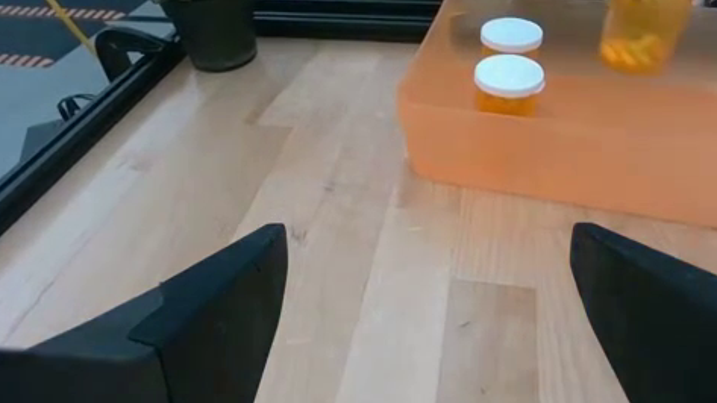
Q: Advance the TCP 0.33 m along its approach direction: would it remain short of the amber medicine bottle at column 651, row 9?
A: nope
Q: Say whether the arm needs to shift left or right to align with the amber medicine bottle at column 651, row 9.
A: right
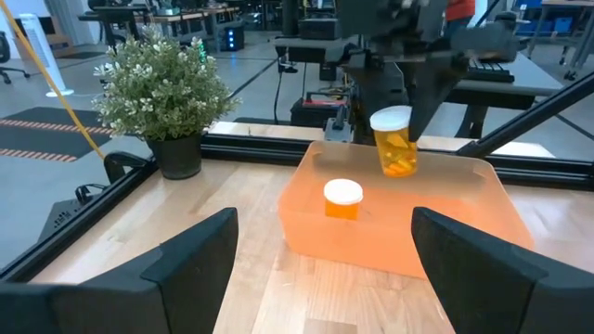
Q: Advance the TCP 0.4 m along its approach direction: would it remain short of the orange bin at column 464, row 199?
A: nope
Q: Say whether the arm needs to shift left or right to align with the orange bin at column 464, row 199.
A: right
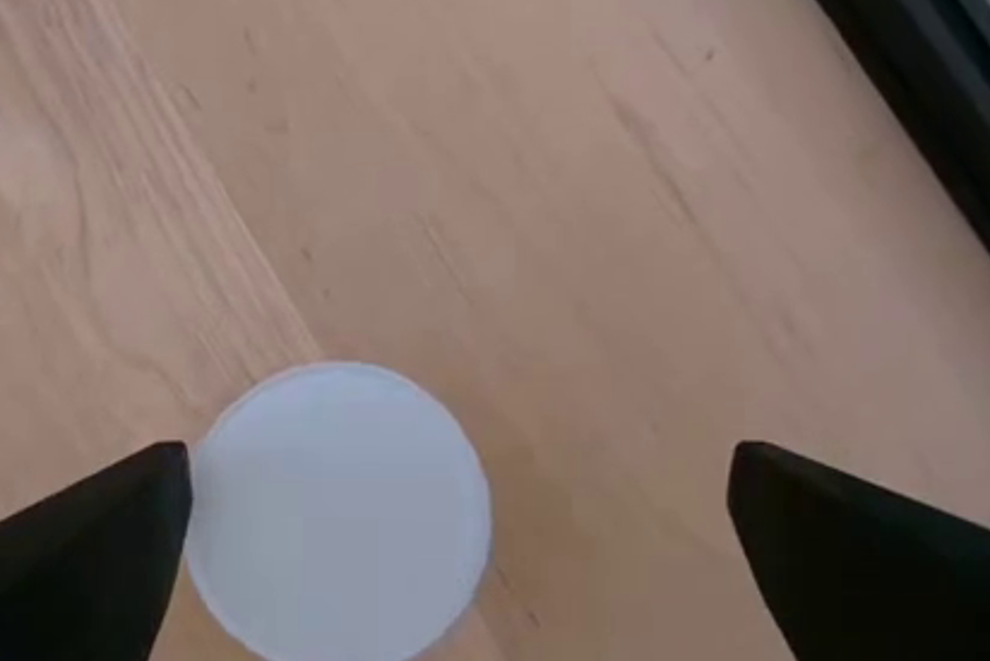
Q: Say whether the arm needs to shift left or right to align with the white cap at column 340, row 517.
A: left
